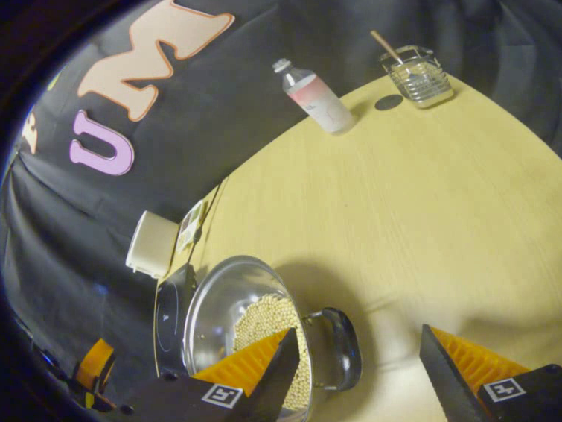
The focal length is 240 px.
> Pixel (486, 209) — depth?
The camera is 0.163 metres from pixel (486, 209).
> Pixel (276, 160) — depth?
The camera is 0.535 metres from pixel (276, 160).
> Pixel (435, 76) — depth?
The camera is 0.237 metres from pixel (435, 76).
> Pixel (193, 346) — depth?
The camera is 0.299 metres from pixel (193, 346).
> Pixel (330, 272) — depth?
The camera is 0.268 metres from pixel (330, 272).
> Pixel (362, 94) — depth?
The camera is 0.440 metres from pixel (362, 94).
